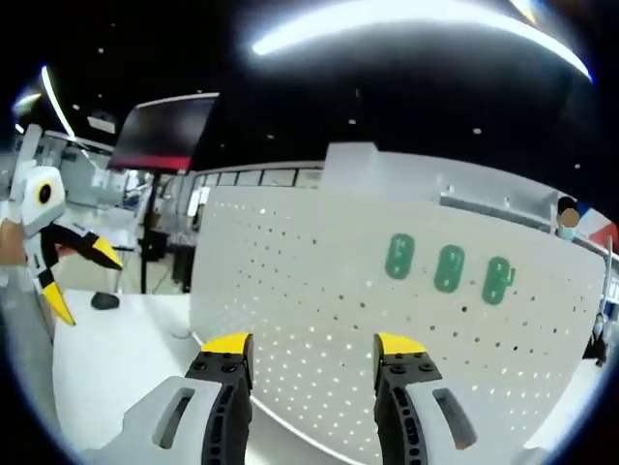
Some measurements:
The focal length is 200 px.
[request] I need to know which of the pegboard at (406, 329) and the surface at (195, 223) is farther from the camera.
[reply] It would be the surface at (195, 223).
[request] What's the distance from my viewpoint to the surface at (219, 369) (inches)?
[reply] Estimated at 2.7 inches.
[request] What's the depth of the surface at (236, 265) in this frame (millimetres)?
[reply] The surface at (236, 265) sits about 325 millimetres away.
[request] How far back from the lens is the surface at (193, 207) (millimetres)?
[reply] About 4789 millimetres from the camera.
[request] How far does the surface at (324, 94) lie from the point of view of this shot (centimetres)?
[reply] Roughly 202.6 centimetres.
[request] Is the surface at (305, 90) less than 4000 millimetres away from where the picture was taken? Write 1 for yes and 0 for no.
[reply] 1
